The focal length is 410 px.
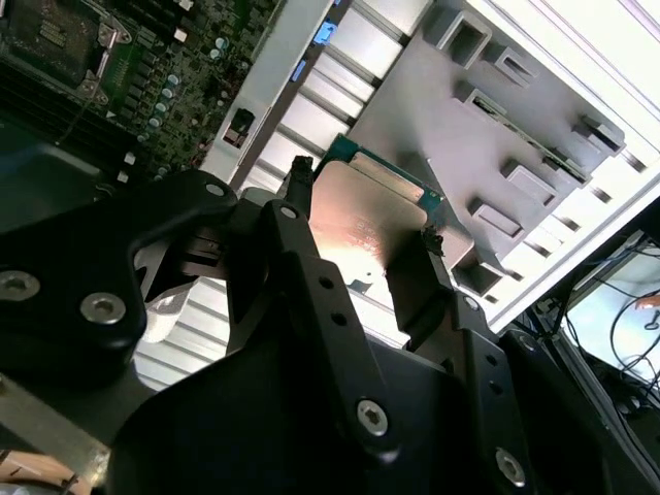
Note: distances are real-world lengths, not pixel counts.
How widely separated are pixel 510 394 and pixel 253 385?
0.177 ft

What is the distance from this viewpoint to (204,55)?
320mm

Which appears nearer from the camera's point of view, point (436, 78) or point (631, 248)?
point (436, 78)

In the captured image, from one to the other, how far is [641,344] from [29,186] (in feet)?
6.236

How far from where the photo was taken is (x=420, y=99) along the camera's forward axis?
0.354m

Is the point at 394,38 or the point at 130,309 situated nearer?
the point at 130,309

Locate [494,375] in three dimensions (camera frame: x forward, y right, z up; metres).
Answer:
(0.087, 0.036, -0.028)

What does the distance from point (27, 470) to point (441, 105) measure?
1.076m

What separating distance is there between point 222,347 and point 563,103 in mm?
461

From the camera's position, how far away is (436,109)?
359mm

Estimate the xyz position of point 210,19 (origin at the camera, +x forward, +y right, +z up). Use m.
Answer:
(0.307, -0.089, 0.172)

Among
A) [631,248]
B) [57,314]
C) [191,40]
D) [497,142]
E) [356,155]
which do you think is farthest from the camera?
[631,248]

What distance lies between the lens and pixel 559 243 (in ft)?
1.446

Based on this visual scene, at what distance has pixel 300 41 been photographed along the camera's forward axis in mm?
181

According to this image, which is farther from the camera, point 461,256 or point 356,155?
point 461,256

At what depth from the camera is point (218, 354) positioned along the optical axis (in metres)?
0.534

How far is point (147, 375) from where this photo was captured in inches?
21.79

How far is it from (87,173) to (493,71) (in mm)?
364

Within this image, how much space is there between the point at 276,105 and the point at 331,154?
23.0 cm

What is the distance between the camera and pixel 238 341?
0.098m

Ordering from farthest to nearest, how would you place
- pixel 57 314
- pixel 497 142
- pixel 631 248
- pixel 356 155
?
1. pixel 631 248
2. pixel 497 142
3. pixel 356 155
4. pixel 57 314

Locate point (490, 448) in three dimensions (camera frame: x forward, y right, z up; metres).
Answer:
(0.069, 0.027, -0.034)

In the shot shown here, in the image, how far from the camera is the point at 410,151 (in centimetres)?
37.9
